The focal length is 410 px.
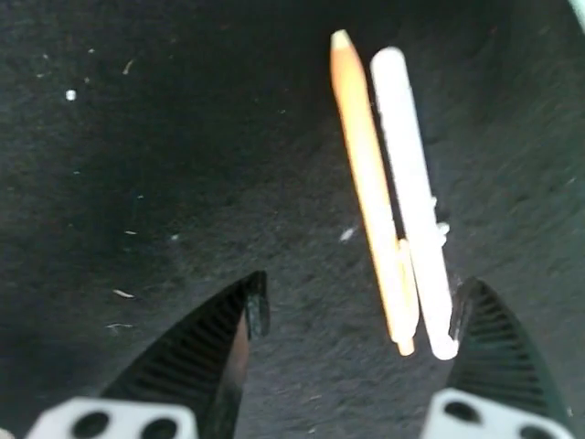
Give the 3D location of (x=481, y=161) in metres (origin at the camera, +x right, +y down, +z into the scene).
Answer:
(0.092, -0.024, 0.201)

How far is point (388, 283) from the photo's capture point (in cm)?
20.7

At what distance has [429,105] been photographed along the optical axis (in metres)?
0.187

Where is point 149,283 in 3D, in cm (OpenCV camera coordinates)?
(-6.6, 3.4, 19.4)

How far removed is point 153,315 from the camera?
20.0 cm

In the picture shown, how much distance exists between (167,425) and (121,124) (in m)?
0.129

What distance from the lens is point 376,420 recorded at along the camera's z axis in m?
0.245

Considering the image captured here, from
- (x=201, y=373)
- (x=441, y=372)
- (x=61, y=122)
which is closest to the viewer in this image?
(x=201, y=373)

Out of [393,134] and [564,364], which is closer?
[393,134]

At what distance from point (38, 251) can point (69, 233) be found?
0.051 feet

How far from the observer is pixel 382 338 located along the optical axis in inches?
8.91

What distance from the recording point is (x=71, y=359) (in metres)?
0.201

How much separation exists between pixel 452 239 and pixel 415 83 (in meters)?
0.081

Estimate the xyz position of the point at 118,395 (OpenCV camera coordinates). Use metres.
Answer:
(-0.033, 0.036, 0.081)

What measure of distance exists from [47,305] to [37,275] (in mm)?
16

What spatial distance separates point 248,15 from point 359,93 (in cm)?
5.4

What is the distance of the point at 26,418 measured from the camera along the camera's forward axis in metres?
0.208

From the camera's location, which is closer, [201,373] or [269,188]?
[201,373]

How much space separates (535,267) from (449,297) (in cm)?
5.2

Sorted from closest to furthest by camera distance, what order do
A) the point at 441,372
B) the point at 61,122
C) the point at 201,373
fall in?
the point at 201,373
the point at 61,122
the point at 441,372

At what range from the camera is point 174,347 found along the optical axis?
0.315 feet

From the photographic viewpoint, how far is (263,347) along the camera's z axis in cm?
21.6
